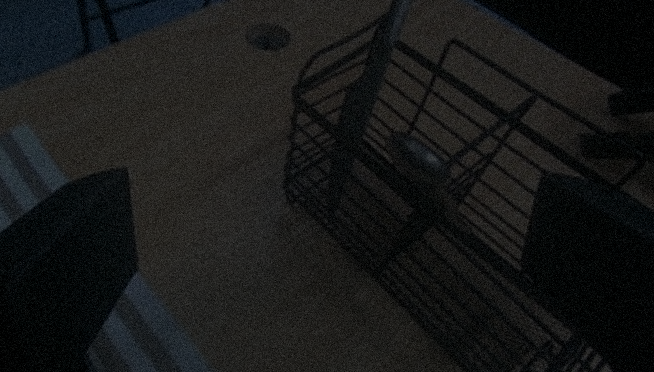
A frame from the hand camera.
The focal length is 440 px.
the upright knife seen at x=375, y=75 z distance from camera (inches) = 10.8
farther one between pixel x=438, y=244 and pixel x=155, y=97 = pixel x=155, y=97
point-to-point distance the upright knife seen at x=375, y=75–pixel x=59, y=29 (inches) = 57.8
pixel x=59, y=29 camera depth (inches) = 52.7
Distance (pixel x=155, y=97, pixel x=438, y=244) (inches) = 11.0
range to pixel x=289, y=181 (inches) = 12.8
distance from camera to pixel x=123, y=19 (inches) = 53.8
